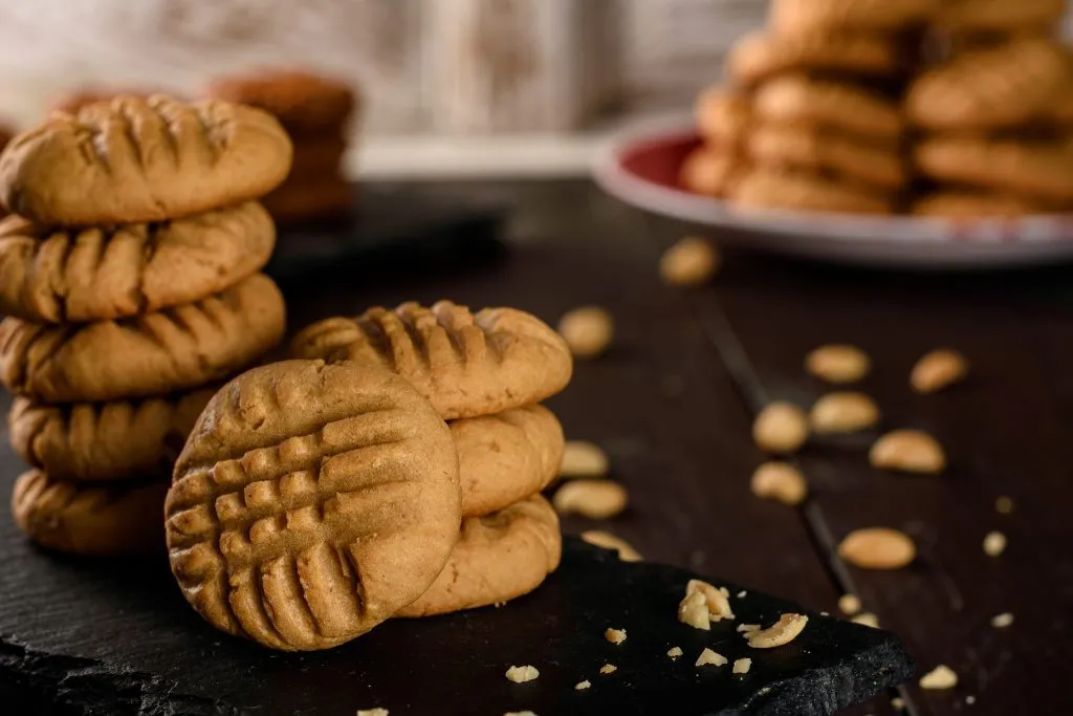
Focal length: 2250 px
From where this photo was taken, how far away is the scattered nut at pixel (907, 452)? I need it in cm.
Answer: 52.3 cm
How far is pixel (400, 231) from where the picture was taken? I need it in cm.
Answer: 72.4 cm
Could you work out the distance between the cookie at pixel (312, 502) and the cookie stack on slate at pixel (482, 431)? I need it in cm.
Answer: 3.8 cm
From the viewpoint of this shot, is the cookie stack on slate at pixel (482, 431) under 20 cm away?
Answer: no
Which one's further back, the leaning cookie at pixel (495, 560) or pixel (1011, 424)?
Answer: pixel (1011, 424)
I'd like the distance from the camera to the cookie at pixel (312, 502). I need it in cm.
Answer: 38.1 cm
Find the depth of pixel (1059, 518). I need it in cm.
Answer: 49.3 cm
